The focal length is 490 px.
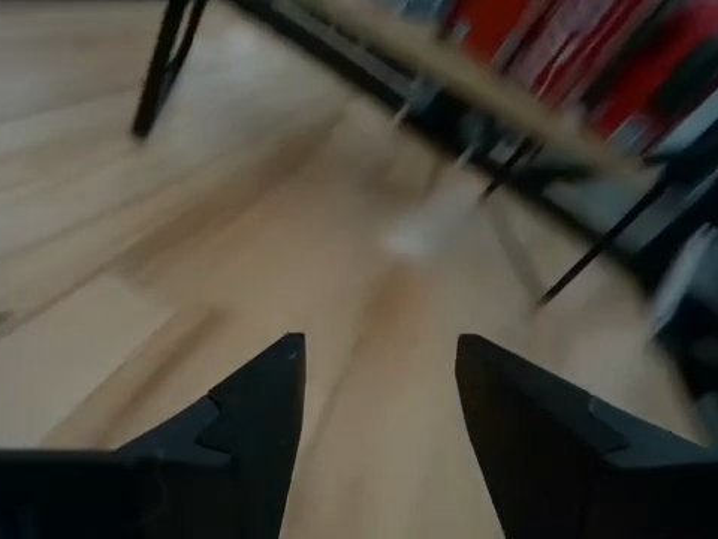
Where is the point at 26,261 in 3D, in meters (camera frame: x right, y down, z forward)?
(-0.162, -0.004, 0.227)

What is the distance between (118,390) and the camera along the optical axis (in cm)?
20.7

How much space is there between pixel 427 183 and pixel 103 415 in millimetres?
447

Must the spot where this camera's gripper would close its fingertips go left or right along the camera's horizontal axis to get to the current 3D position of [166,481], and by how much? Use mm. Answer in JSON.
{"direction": "left", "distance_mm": 22}

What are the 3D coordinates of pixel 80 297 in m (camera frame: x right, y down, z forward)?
(-0.135, 0.013, 0.229)

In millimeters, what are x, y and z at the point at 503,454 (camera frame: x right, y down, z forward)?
(24, 31, 83)

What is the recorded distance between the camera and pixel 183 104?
414mm

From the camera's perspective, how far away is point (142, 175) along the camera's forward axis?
318mm

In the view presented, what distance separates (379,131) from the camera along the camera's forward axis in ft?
2.031

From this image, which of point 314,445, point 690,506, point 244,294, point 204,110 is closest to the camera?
point 690,506

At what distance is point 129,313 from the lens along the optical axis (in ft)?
0.777

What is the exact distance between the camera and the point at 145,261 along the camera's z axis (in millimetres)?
267

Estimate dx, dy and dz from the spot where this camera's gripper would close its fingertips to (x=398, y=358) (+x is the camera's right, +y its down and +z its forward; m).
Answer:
(0.020, 0.038, 0.209)

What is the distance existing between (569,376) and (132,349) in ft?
1.141

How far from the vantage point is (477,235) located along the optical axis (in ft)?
1.751

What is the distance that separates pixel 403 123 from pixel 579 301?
335mm

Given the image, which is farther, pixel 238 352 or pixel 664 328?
pixel 664 328

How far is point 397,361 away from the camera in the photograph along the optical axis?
1.034 feet

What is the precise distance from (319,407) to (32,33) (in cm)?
37.3

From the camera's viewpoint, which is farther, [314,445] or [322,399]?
[322,399]

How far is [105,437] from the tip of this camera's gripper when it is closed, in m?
0.143

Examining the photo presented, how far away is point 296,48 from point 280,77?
142 mm

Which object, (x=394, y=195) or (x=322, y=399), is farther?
(x=394, y=195)

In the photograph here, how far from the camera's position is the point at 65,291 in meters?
0.227

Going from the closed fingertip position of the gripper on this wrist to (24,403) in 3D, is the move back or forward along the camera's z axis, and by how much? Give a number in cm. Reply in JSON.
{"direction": "forward", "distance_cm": 7.3}

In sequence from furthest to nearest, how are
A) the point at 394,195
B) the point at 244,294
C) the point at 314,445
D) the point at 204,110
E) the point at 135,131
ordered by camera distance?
1. the point at 394,195
2. the point at 204,110
3. the point at 135,131
4. the point at 244,294
5. the point at 314,445

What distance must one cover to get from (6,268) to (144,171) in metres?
0.125
